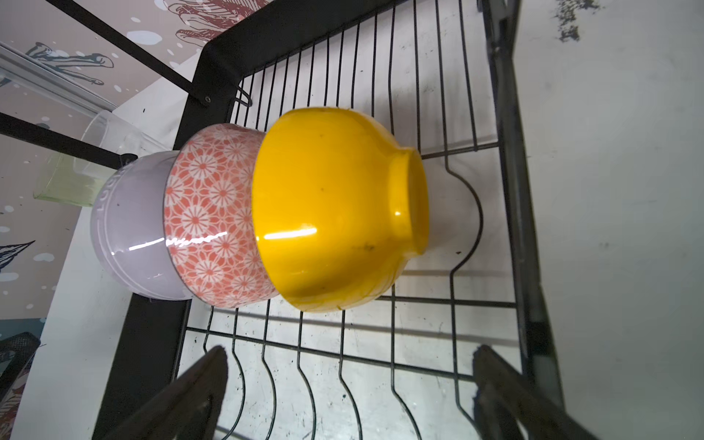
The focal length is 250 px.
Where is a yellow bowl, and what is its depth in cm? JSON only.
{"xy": [341, 190], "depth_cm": 10.0}
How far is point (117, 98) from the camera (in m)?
0.608
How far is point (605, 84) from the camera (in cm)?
15.5
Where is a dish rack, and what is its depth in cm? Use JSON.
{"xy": [411, 61], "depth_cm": 22.0}
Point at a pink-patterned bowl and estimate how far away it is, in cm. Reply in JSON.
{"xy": [211, 242], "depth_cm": 12.3}
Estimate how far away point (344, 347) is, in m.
0.185
